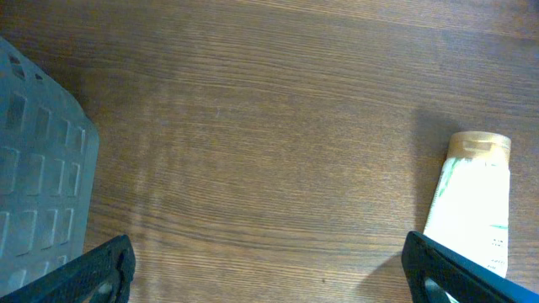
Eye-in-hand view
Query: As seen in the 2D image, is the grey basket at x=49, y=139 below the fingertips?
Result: No.
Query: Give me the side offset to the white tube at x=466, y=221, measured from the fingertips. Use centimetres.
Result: From here, 18.4 centimetres to the right.
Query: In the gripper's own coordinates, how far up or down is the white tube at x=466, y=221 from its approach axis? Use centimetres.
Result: Move 9.7 centimetres down.
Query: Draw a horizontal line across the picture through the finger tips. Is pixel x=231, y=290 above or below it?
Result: In the picture, pixel x=231, y=290 is below the finger tips.
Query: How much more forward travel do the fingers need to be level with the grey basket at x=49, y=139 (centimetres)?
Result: About 11.3 centimetres.
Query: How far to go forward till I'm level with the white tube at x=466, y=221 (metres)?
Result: Around 0.128 metres to go.
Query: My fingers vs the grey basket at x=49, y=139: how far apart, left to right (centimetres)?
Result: From here, 16.3 centimetres to the left.
